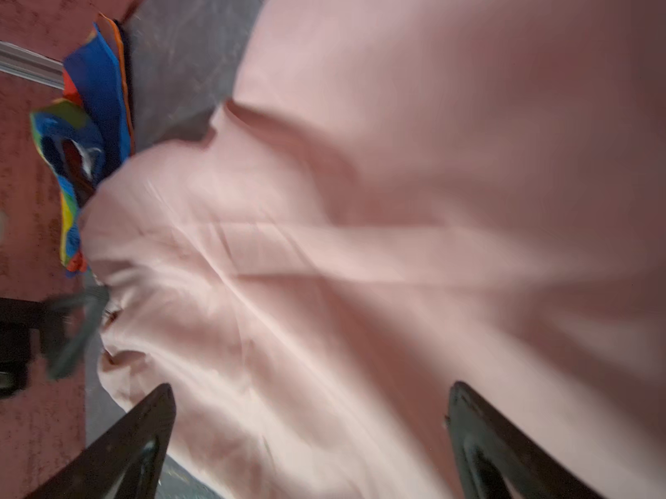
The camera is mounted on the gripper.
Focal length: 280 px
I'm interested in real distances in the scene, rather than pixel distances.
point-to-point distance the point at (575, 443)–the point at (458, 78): 14.5 cm
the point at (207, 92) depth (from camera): 24.7 cm
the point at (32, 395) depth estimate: 49.3 cm
